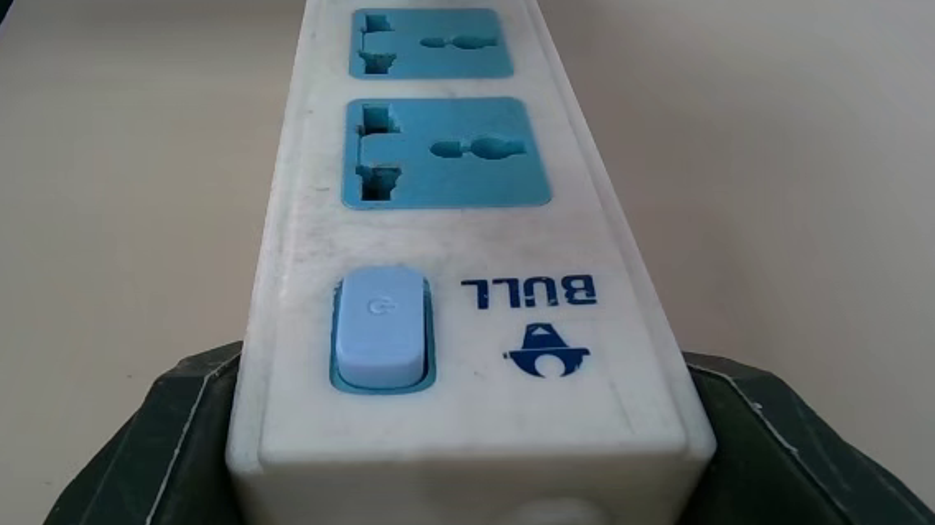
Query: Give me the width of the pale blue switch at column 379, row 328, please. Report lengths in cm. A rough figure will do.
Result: 1 centimetre.
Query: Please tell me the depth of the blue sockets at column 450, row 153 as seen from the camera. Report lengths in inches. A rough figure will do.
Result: 4 inches.
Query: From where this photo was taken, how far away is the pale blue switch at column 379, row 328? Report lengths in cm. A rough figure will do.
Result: 8 centimetres.
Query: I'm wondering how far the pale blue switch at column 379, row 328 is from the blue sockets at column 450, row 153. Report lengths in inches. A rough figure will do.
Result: 2 inches.
